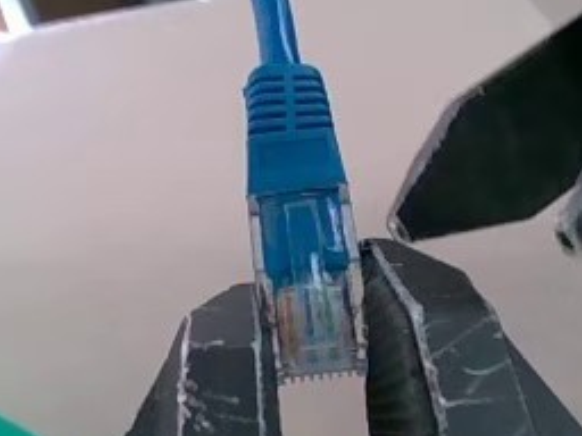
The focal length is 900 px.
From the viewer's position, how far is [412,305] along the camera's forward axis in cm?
8.2

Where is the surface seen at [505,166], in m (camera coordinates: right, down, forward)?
(0.040, -0.010, 0.173)

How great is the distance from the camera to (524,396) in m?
0.070

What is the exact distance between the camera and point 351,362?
94mm

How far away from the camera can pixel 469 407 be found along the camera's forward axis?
6.8 centimetres

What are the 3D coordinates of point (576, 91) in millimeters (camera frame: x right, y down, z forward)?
(55, -24, 177)

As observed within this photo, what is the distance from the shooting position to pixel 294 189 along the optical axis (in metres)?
0.104

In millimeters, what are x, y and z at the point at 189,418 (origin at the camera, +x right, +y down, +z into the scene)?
(-8, 15, 68)

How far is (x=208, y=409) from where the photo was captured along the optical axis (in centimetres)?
6.9

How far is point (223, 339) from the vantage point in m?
0.080

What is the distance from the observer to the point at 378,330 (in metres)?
0.090

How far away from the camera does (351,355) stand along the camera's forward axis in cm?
9.4
